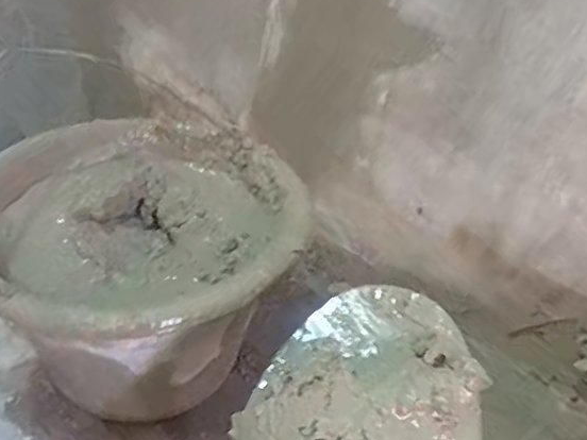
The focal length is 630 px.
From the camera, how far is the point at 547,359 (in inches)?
21.52

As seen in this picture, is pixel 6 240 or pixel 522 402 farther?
pixel 522 402

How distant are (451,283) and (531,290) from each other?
0.066 m

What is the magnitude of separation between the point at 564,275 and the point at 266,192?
0.797 ft

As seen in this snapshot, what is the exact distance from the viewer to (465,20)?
498mm

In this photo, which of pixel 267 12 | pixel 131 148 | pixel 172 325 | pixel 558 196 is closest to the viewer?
pixel 172 325

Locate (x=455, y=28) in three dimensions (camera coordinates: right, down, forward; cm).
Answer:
(12.3, -14.7, 50.5)

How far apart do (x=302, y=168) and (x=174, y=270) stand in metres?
0.229

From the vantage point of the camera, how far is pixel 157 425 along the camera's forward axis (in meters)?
0.481

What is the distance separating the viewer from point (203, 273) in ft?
1.473

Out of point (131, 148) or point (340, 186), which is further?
point (340, 186)

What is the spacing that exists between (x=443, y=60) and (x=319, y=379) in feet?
1.049

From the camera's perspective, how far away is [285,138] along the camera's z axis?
0.653 metres

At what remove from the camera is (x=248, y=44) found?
66.0cm

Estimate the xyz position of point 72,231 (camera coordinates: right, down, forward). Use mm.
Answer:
(-168, 8, 465)

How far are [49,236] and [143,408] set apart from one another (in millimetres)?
154

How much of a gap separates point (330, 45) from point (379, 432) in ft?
1.291

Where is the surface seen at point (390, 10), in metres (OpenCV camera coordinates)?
(0.078, -0.171, 0.529)

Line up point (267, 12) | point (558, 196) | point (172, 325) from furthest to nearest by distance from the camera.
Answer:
point (267, 12) > point (558, 196) > point (172, 325)

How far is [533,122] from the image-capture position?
19.30 inches

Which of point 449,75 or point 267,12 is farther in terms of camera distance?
point 267,12

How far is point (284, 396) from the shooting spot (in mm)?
292

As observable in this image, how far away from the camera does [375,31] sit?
54.5 centimetres
